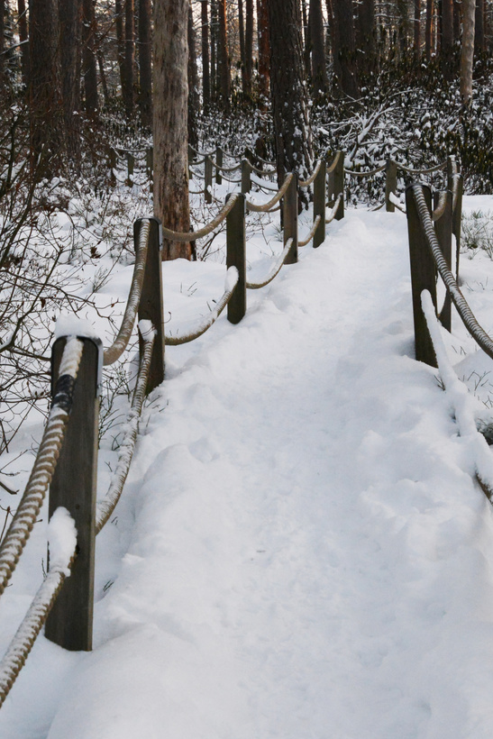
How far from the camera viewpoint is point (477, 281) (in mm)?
7132

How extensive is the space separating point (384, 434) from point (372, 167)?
1144 centimetres

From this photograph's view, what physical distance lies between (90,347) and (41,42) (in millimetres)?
9751

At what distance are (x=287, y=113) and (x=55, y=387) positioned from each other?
8.54m

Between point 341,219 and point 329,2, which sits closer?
point 341,219

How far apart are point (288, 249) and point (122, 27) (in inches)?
1001

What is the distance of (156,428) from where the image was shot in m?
4.14

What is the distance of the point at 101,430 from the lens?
13.5 ft

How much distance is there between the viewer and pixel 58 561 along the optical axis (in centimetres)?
215

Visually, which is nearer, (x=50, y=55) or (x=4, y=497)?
(x=4, y=497)

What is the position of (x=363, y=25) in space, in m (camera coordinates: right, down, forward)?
(3.16, -9.27, 21.50)

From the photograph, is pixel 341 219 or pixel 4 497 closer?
pixel 4 497

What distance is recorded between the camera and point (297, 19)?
31.5ft

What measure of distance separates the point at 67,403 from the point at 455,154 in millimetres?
13370

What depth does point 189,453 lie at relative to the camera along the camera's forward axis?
12.8 ft

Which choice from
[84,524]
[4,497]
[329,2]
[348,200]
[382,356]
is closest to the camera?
[84,524]

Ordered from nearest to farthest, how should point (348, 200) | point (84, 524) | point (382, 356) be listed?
point (84, 524)
point (382, 356)
point (348, 200)

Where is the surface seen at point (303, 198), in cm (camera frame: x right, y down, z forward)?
(74, -222, 1033)

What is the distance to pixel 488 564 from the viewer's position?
297 centimetres

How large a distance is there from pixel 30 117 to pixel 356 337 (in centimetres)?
259

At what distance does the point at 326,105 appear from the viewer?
15.9 m

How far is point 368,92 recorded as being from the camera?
1541cm

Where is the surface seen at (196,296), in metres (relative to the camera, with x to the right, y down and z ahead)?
(-0.42, -0.61, 6.65)
